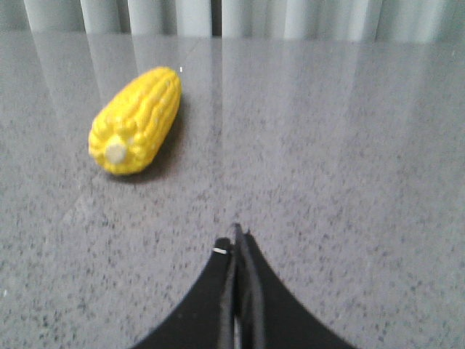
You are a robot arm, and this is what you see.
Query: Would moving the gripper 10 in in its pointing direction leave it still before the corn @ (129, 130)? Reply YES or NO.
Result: NO
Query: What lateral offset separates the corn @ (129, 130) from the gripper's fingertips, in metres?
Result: Probably 0.071 m left.
